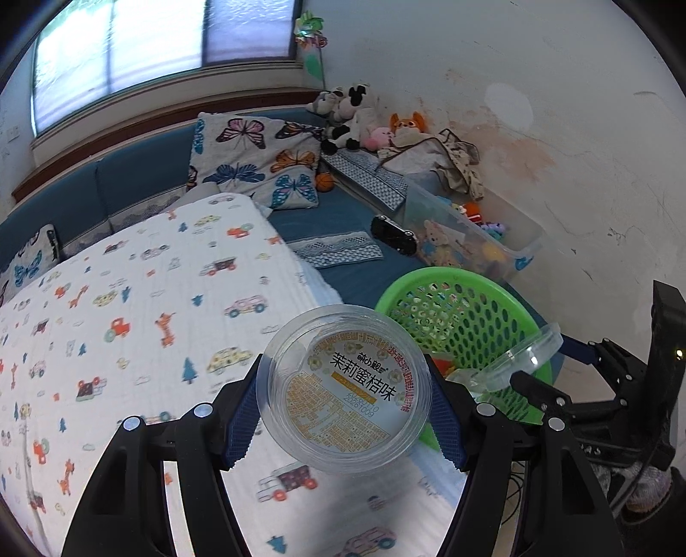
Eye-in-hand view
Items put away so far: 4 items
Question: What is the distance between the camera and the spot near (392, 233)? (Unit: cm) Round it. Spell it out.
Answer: Eighty-six centimetres

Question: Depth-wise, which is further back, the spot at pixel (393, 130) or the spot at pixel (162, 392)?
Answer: The spot at pixel (393, 130)

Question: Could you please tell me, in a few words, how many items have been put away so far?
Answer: 4 items

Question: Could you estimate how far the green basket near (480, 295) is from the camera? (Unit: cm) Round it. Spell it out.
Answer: Thirty-eight centimetres

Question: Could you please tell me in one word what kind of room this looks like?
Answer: Bedroom

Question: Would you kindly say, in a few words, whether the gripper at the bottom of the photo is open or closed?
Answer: Closed around a round container

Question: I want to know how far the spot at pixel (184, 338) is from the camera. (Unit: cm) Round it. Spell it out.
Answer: Twenty-six centimetres

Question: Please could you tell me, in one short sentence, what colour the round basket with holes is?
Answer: The basket is green.

